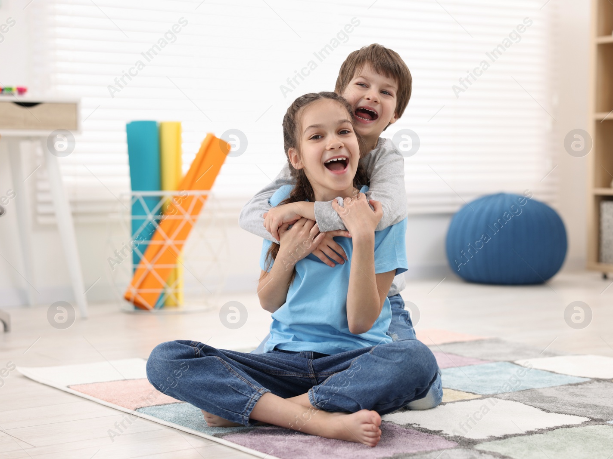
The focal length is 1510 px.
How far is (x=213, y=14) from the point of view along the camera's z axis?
6164 millimetres

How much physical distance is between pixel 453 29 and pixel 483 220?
1.24m

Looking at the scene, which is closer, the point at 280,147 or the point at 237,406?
the point at 237,406

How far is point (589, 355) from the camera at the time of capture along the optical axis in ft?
11.9

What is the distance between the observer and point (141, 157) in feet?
17.6

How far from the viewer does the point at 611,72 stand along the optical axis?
744 cm

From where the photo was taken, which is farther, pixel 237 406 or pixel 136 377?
pixel 136 377

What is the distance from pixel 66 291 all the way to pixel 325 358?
135 inches

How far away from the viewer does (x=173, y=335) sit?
4300 mm

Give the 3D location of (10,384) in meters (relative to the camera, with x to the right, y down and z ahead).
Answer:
(-0.62, 0.33, 3.17)

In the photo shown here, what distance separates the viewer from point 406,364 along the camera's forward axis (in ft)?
7.20

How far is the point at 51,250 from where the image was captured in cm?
567

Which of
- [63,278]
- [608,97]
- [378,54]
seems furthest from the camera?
[608,97]

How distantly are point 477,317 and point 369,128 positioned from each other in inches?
92.7

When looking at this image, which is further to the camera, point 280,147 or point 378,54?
point 280,147

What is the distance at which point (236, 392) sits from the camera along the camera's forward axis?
2327 millimetres

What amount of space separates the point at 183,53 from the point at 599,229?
2516mm

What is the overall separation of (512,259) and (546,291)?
0.28 m

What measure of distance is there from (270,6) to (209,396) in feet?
13.8

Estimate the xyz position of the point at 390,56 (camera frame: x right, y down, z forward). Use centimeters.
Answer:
(16, -32, 280)

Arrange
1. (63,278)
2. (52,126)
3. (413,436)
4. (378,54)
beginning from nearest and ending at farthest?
(413,436), (378,54), (52,126), (63,278)

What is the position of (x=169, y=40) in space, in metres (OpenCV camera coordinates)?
(-0.55, -0.75, 5.99)

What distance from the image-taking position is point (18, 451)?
2.26m
